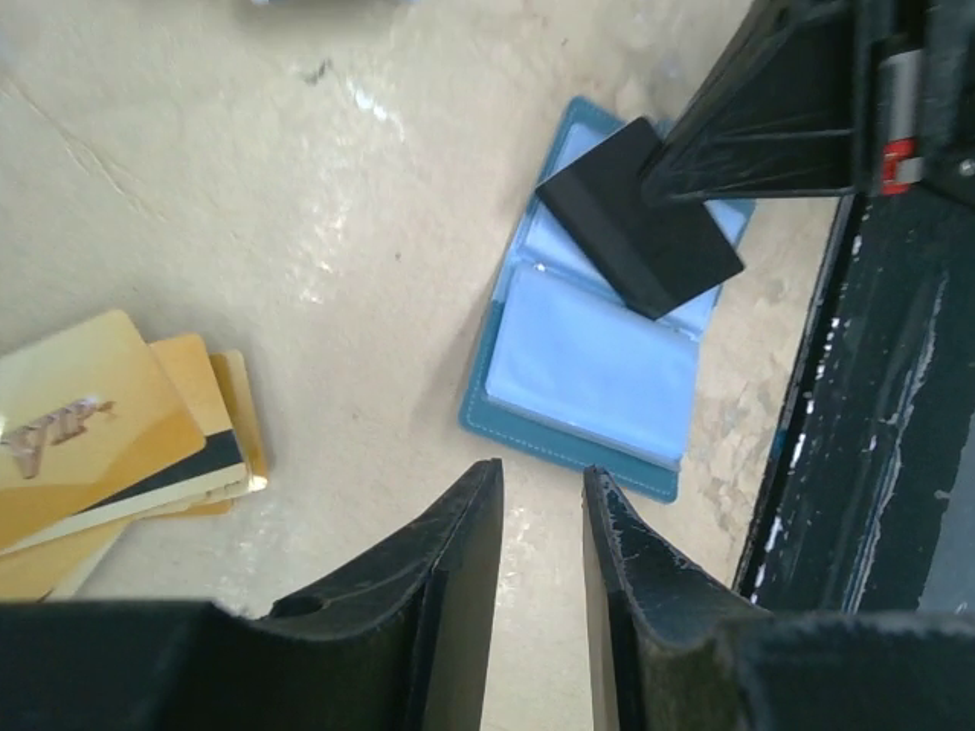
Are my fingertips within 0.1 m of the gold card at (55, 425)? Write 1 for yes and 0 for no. 0
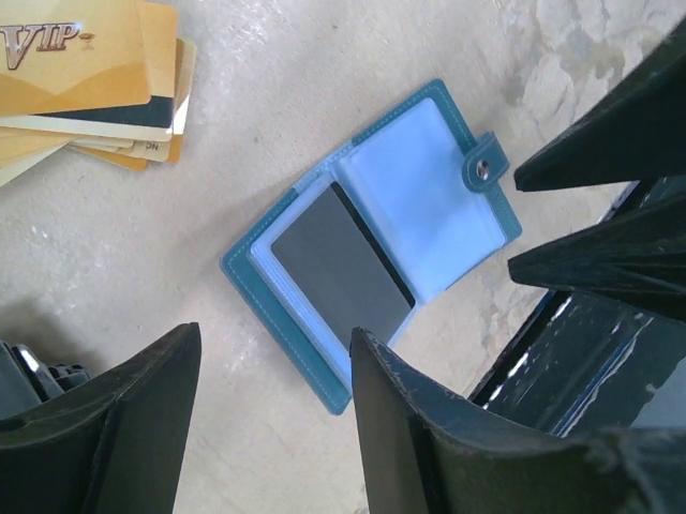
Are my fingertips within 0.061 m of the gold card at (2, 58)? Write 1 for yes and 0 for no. 0
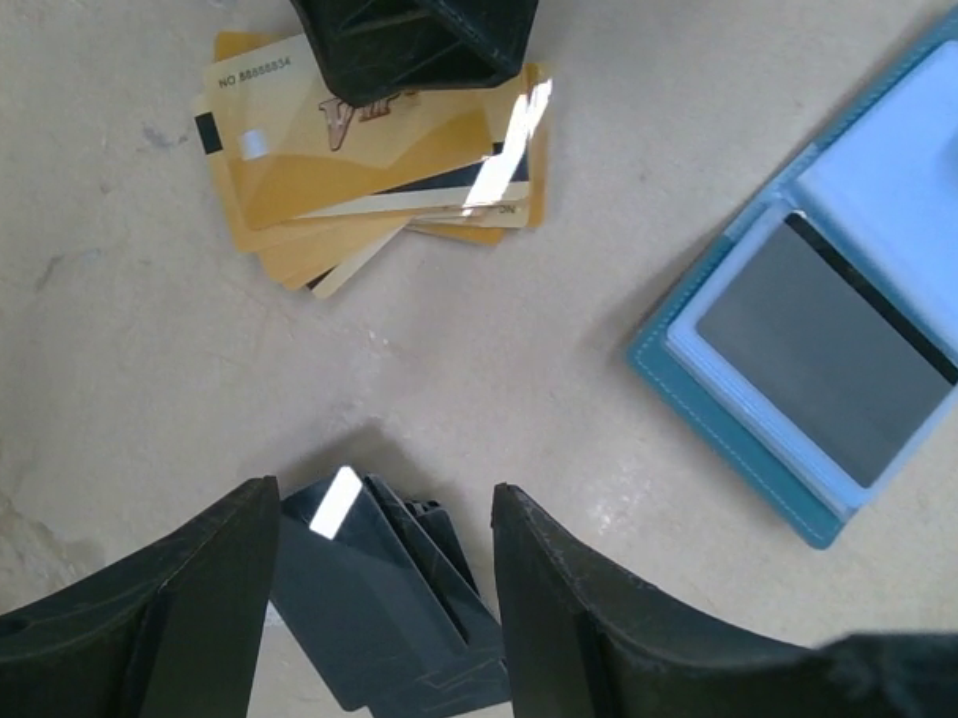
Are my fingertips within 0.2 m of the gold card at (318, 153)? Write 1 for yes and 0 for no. 1
